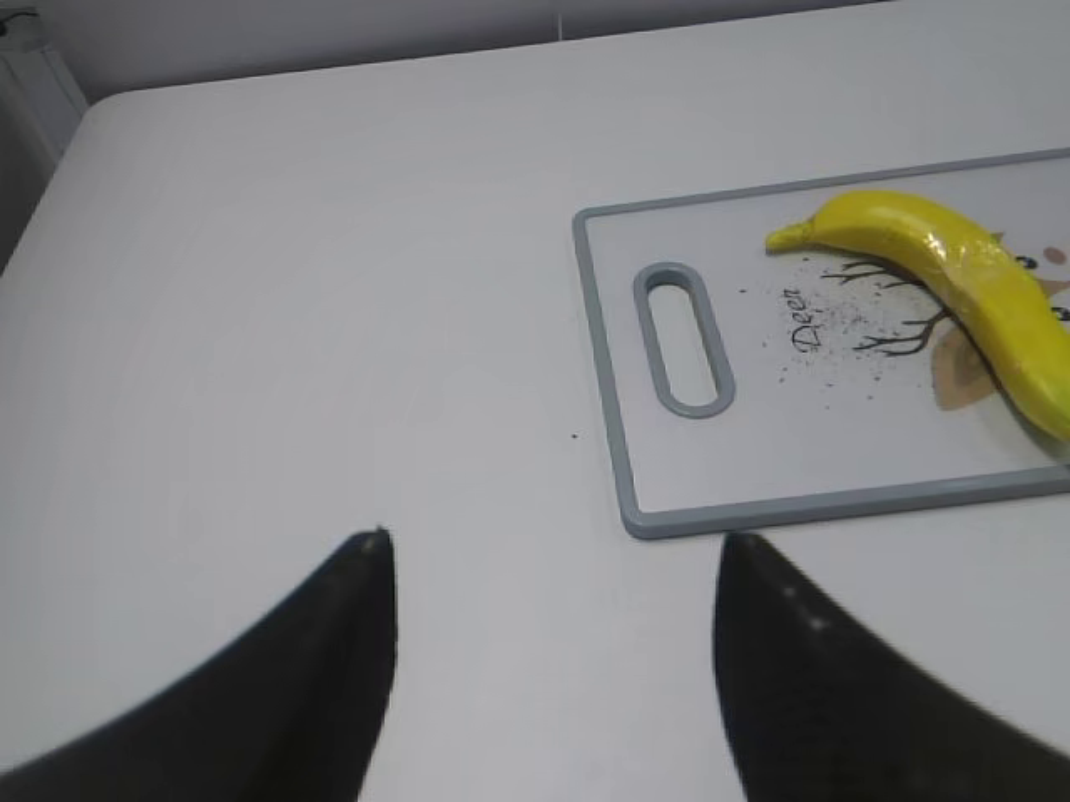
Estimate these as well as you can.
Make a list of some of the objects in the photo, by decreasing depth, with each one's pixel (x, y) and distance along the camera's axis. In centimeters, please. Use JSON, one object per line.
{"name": "white cutting board", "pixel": [841, 406], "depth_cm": 40.2}
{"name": "yellow banana", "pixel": [1003, 309], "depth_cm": 39.6}

